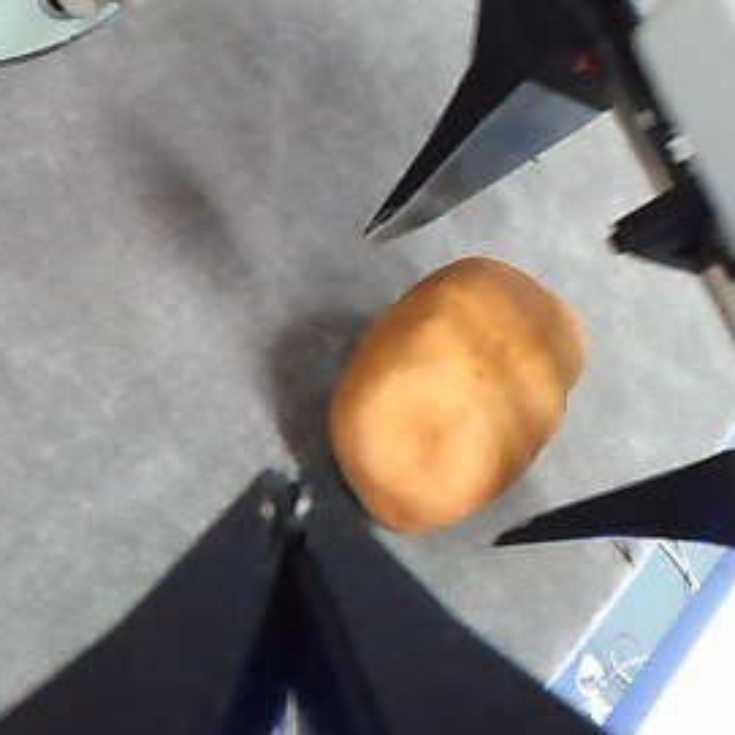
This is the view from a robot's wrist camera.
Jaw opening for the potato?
57 millimeters

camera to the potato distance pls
332 millimeters

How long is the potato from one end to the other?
81 millimeters

